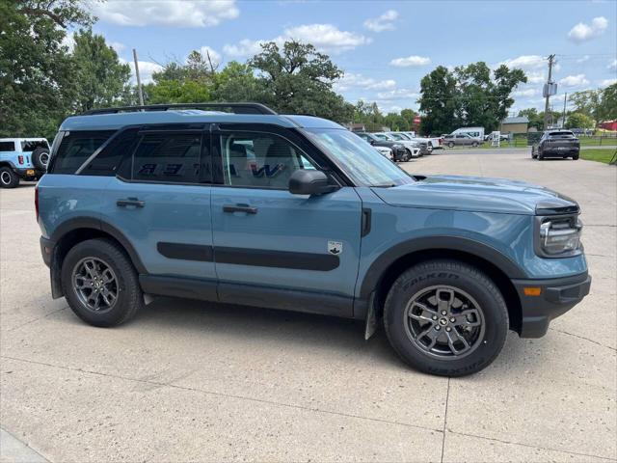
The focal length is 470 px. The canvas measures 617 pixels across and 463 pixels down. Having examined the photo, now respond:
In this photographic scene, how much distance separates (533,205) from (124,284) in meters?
3.27

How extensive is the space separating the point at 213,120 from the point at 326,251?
56.6 inches

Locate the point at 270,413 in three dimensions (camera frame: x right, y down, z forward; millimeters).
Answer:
(-235, 1121, 2891)

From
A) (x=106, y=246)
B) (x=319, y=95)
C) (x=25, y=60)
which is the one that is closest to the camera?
(x=106, y=246)

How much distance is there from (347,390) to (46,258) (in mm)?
3068

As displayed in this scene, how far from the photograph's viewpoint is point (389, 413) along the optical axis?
2.87 meters

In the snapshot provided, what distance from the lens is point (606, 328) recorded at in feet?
13.1

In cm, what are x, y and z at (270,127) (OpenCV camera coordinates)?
(-29, -79, 359)

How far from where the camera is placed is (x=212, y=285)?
3795mm

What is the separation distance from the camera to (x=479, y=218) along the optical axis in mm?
3041

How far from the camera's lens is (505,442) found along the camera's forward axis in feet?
8.48

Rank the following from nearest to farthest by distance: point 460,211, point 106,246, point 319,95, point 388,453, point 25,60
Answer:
point 388,453 < point 460,211 < point 106,246 < point 25,60 < point 319,95

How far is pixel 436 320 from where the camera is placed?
10.6 ft

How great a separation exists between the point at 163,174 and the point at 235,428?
216cm

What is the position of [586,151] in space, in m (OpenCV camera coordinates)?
(18.92, -5.41, 31.88)

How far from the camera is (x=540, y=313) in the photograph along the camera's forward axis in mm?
3051

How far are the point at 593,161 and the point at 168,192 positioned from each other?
79.7 feet

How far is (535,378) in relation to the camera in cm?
325

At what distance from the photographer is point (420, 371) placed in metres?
3.34

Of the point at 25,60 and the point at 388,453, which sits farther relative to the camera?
the point at 25,60

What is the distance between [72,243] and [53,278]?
358mm

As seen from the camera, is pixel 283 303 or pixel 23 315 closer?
pixel 283 303

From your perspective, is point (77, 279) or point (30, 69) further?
point (30, 69)
